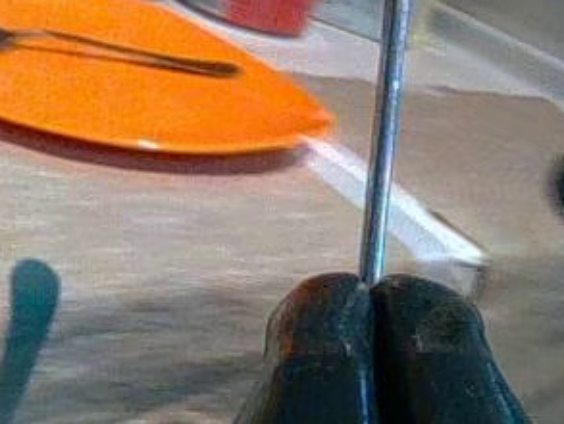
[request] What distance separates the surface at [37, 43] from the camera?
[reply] approx. 0.409 m
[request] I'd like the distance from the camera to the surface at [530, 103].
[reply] approx. 0.688 m
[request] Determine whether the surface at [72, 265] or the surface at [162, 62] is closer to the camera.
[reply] the surface at [72, 265]
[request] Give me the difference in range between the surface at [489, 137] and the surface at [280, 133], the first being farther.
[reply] approx. 0.144 m
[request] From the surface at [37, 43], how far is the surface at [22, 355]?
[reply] approx. 0.223 m
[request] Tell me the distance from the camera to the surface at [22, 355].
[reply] approx. 0.234 m
